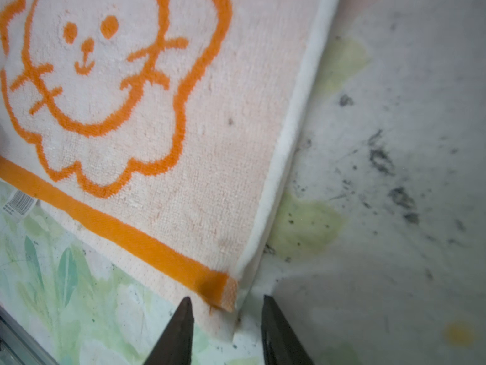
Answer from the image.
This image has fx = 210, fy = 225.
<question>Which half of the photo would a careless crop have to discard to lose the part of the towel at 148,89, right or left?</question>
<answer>left</answer>
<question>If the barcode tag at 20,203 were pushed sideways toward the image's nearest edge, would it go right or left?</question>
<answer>left</answer>
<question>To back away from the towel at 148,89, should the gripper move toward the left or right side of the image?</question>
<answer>right</answer>
